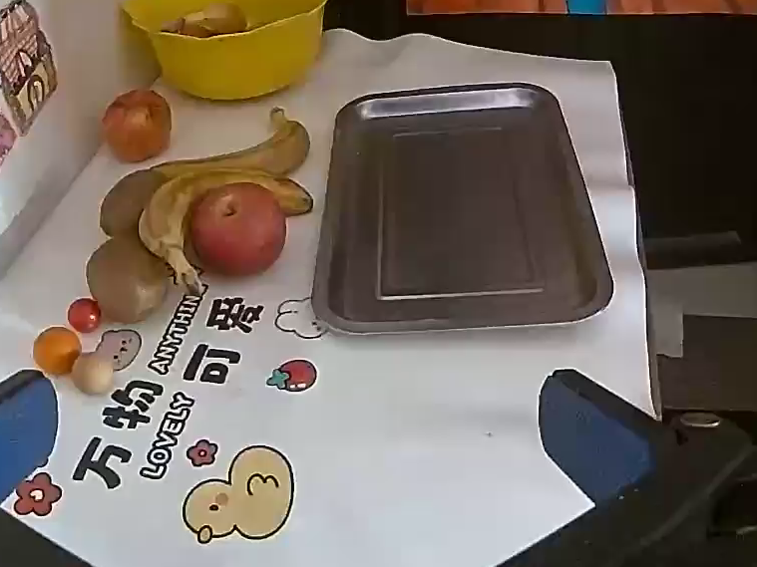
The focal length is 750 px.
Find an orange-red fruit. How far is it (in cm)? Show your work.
Position in the image: (138, 125)
Edge pixels: (100, 129), (171, 123)
Apparent span = sqrt((171 - 100)**2 + (129 - 123)**2) = 71 px
True span ~ 6.4 cm
Distance from the camera = focal length * true span / apparent span = 750 * 6.4 / 71 = 67.6 cm
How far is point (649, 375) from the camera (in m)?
0.43
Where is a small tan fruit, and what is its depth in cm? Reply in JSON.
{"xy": [93, 374], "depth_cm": 45.5}
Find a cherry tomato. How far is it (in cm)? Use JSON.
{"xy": [83, 314], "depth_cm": 50.1}
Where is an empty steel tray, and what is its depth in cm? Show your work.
Position in the image: (460, 209)
Edge pixels: (323, 215), (589, 201)
Apparent span = sqrt((589 - 323)**2 + (215 - 201)**2) = 266 px
True span ~ 20.3 cm
Distance from the camera = focal length * true span / apparent span = 750 * 20.3 / 266 = 57.2 cm
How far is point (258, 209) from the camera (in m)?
0.52
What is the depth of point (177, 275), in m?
0.49
